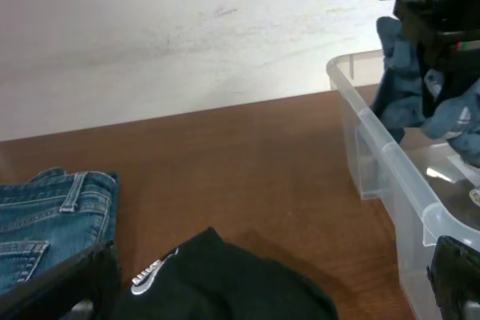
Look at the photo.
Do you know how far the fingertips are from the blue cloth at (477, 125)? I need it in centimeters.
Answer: 23.6 cm
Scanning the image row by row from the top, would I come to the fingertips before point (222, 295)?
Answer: yes
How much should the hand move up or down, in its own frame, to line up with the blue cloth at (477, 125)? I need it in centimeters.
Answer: 3.0 cm down
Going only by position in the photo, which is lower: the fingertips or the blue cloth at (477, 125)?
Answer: the fingertips
